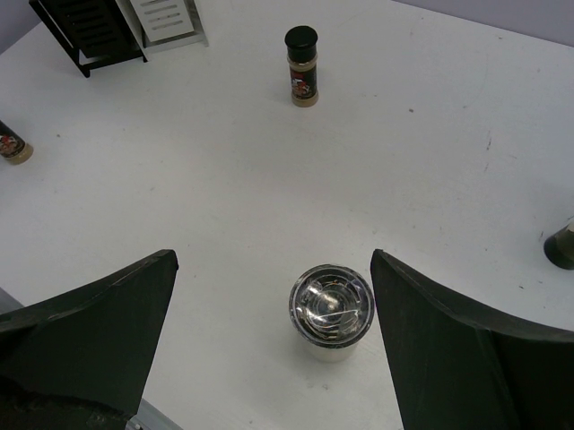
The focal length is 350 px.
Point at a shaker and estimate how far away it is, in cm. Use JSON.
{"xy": [331, 309], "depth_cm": 26.0}
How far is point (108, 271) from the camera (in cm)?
43.0
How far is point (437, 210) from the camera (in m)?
0.424
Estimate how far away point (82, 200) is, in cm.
48.0
